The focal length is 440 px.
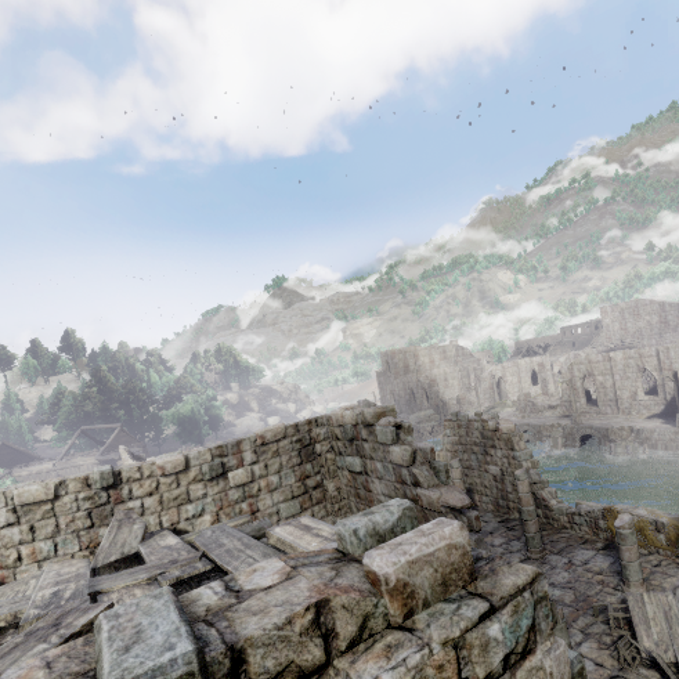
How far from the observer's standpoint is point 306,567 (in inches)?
96.2

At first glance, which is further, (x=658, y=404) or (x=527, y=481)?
(x=658, y=404)

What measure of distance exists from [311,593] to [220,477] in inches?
387

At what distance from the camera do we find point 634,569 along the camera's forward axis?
11.9 metres

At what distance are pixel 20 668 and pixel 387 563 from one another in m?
1.74

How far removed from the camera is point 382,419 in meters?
10.3

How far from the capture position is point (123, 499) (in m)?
10.2

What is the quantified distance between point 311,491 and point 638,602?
9184 mm

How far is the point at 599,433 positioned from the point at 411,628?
4532 centimetres

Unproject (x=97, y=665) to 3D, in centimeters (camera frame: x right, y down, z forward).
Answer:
(-101, 139, 185)

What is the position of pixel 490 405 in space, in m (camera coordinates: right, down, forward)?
(24.07, 10.87, 67.48)

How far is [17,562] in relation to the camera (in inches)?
365

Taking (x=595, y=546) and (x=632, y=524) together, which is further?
(x=595, y=546)

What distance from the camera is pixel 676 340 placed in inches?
1827

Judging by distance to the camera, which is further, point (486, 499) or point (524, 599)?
point (486, 499)

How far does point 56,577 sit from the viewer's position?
696 centimetres

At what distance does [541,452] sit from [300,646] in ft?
150

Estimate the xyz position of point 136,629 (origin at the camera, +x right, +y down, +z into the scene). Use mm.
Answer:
(-925, 1344, 2012)

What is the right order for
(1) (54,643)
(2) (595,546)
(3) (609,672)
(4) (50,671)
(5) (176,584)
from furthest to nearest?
(2) (595,546) → (3) (609,672) → (5) (176,584) → (1) (54,643) → (4) (50,671)

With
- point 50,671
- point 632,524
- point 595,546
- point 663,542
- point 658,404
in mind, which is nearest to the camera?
point 50,671

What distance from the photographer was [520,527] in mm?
17979

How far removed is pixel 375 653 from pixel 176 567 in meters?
4.97

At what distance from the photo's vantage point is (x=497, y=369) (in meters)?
70.0
